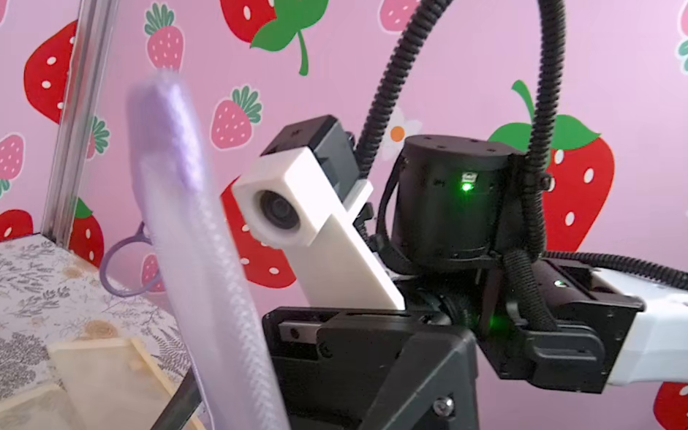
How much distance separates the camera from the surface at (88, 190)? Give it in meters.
It's about 0.810 m away.
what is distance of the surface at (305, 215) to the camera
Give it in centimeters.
The depth is 18.3 cm.
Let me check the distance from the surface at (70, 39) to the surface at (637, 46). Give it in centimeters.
About 75.4 cm apart.
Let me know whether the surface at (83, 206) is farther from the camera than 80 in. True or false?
false
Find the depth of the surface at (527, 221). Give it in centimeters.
About 24.6 cm from the camera.
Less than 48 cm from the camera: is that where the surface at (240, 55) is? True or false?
false
